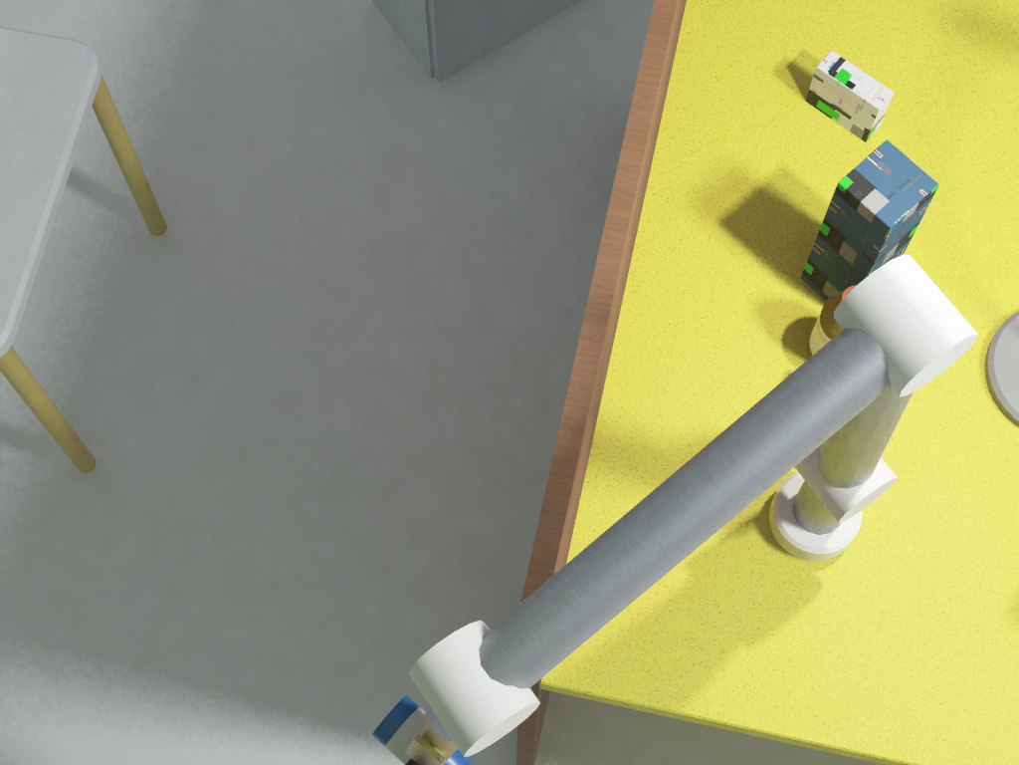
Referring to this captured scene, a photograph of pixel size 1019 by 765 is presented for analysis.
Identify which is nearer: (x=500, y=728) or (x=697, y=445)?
(x=500, y=728)

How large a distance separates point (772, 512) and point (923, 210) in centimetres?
32.8

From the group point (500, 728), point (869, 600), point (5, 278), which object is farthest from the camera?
point (5, 278)

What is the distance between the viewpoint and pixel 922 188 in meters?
1.525

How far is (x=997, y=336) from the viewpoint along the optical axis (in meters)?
1.685

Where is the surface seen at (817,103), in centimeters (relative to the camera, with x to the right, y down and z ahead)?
(34.0, -30.8, 179.1)

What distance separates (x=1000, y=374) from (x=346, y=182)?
1.136m

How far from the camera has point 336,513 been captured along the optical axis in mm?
2275

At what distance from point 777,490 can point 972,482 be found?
207 millimetres

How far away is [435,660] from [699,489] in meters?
0.225

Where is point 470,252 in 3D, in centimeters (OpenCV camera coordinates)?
(-5.9, -19.4, 242.3)

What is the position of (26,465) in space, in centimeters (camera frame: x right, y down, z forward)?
(-68.6, 11.8, 230.1)

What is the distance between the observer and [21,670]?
2.194 meters

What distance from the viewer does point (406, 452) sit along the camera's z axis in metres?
2.308

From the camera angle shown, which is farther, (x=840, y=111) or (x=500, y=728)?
(x=840, y=111)

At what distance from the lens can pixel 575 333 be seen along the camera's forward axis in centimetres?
237.5

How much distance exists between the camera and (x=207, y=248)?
242.5cm

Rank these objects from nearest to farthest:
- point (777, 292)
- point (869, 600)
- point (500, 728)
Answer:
point (500, 728), point (869, 600), point (777, 292)

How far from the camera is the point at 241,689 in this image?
2.185m

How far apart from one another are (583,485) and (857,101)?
0.512 metres

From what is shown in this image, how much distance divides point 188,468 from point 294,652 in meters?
0.309

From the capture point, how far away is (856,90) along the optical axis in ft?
5.672

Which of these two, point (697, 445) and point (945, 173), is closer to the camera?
point (697, 445)
